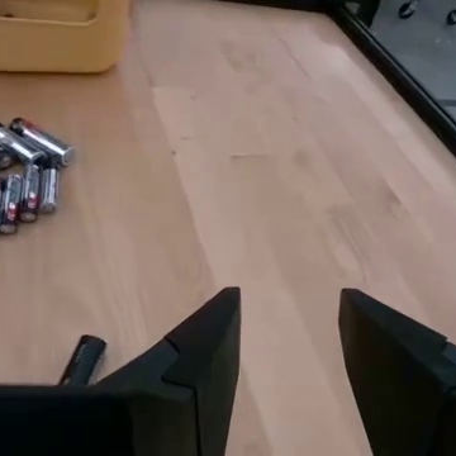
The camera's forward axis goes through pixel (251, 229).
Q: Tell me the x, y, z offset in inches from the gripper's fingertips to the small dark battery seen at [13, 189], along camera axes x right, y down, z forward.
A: (-6.3, -1.8, 5.7)
